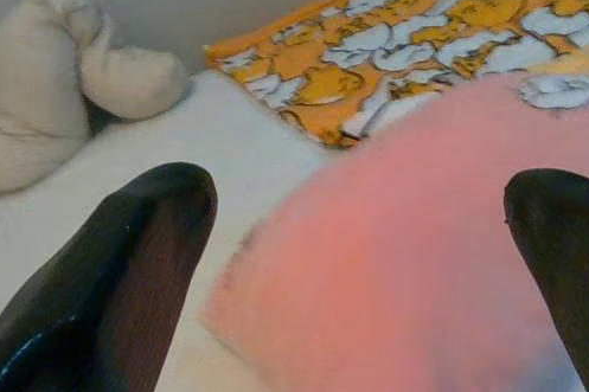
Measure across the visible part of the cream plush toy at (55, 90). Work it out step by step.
True span ≈ 26.5 cm
Edges: (11, 10), (84, 142)
Span in pixels = √((84 - 11)² + (142 - 10)²) = 151 px
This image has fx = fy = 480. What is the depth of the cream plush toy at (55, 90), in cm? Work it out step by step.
Distance from the camera = focal length × true span / span in pixels = 480 × 26.5 / 151 = 84.2 cm
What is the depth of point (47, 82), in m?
0.867
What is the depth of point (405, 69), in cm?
76.9
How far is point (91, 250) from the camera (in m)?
0.066
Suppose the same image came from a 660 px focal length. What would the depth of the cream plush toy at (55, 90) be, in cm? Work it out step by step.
Distance from the camera = focal length × true span / span in pixels = 660 × 26.5 / 151 = 115.8 cm
